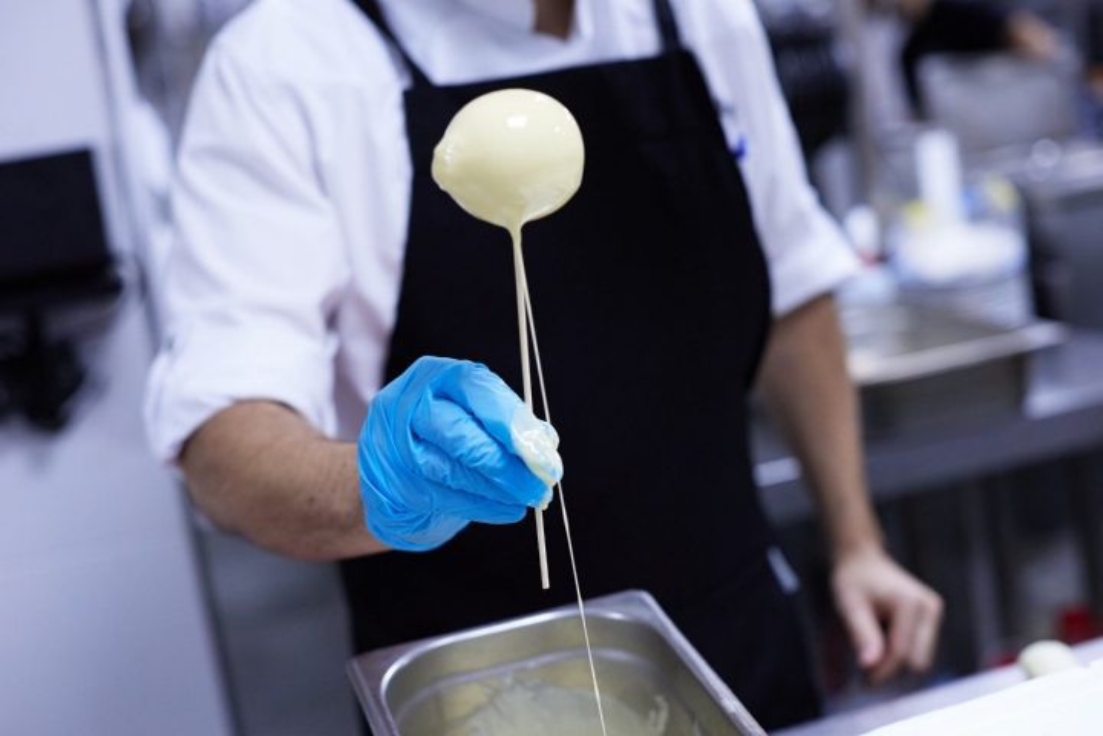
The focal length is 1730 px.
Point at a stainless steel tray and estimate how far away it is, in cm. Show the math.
Pixel: (938, 368)
Opposite edges: (849, 371), (1065, 338)
Size in the image = sqrt((1065 - 849)^2 + (371 - 338)^2) = 219 px
Physical size ≈ 23.8 cm
Depth = focal length * physical size / size in the image = 1730 * 23.8 / 219 = 188.0 cm
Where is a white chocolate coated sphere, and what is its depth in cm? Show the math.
Pixel: (510, 157)
Opposite edges: (432, 174), (581, 143)
Size in the image = sqrt((581 - 432)^2 + (174 - 143)^2) = 152 px
Physical size ≈ 8.9 cm
Depth = focal length * physical size / size in the image = 1730 * 8.9 / 152 = 101.3 cm
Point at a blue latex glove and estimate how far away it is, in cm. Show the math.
Pixel: (451, 454)
Opposite edges: (360, 485), (549, 425)
Size in the image = sqrt((549 - 360)^2 + (485 - 425)^2) = 198 px
Physical size ≈ 11.4 cm
Depth = focal length * physical size / size in the image = 1730 * 11.4 / 198 = 99.6 cm
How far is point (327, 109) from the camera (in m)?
1.291
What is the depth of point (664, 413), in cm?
136.4
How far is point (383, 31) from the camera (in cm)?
132.2
